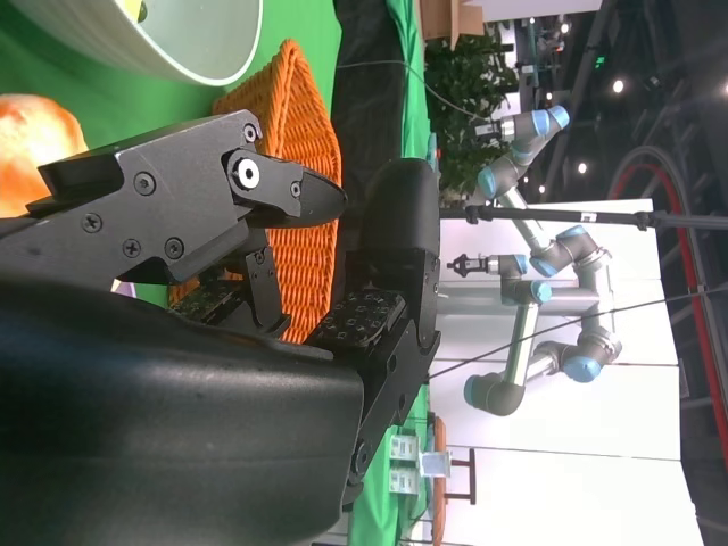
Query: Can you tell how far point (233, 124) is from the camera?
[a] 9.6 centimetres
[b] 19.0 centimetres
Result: [a]
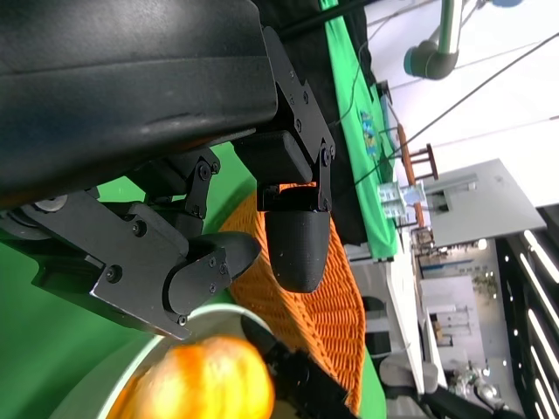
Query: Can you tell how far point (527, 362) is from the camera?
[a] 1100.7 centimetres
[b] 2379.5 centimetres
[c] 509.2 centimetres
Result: [c]
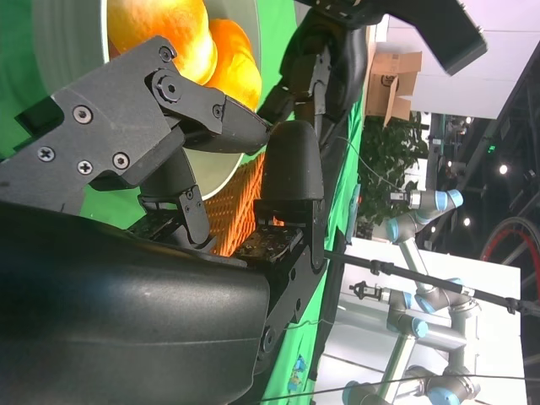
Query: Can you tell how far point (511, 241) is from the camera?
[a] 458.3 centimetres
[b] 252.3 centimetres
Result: [a]
